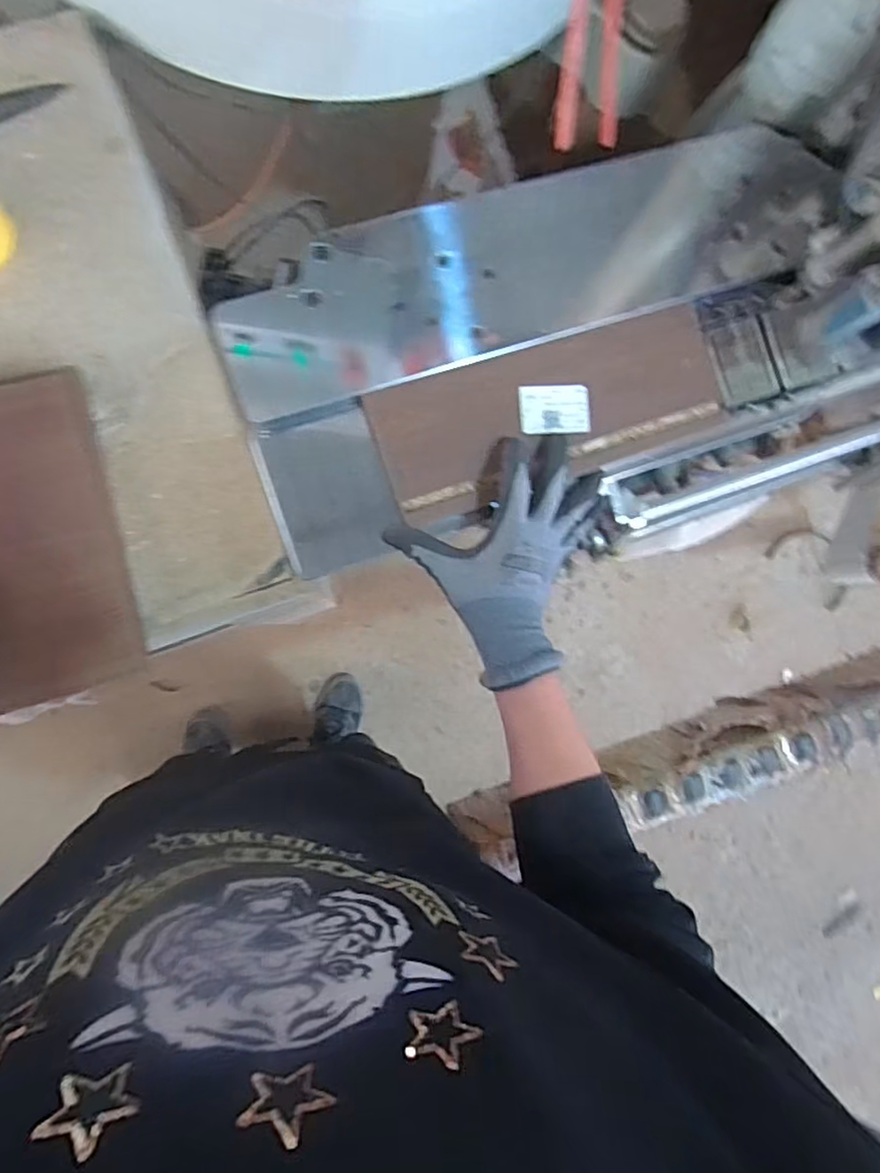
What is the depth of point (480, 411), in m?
0.540
